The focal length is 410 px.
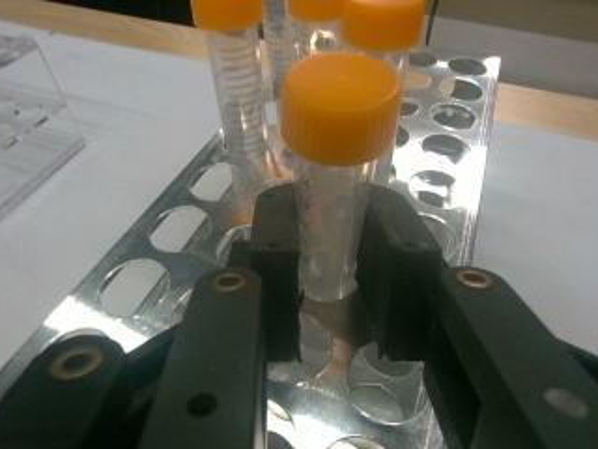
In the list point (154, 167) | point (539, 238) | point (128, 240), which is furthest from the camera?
point (154, 167)

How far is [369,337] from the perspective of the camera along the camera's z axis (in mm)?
91

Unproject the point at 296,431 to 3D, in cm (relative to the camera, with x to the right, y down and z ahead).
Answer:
(-0.1, 4.4, 8.7)

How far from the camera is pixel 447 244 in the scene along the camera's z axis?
10.6 cm

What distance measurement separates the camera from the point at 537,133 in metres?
0.288

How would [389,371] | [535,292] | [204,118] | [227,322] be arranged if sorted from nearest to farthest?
[227,322], [389,371], [535,292], [204,118]

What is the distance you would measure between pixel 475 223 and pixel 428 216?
0.015m

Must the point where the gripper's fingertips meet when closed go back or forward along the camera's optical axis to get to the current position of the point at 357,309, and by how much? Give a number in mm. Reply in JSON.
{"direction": "back", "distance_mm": 20}

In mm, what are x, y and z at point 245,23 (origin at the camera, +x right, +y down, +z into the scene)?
(-16, -59, 119)

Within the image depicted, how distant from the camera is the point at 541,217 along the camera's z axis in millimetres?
233

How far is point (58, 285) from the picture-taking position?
0.655 feet

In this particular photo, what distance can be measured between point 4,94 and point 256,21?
202mm

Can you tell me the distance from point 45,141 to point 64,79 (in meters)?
0.103

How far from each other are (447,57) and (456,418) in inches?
7.29

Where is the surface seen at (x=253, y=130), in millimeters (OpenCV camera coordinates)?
(-16, -34, 146)

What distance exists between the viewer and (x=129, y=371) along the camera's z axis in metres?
0.061

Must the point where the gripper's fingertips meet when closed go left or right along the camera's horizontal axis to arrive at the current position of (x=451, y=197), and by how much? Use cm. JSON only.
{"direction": "right", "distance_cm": 4.1}

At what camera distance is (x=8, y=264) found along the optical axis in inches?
8.21

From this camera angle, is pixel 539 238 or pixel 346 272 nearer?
pixel 346 272

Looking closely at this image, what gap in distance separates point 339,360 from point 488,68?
6.73 inches

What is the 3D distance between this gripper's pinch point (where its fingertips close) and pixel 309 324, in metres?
0.028

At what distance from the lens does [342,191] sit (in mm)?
76

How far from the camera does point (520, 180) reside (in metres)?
0.254

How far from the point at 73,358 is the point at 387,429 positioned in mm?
64

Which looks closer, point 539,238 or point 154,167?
point 539,238

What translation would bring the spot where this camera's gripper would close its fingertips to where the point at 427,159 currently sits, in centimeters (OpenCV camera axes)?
(3.7, -3.0, 3.4)

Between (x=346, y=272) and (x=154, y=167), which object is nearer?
(x=346, y=272)
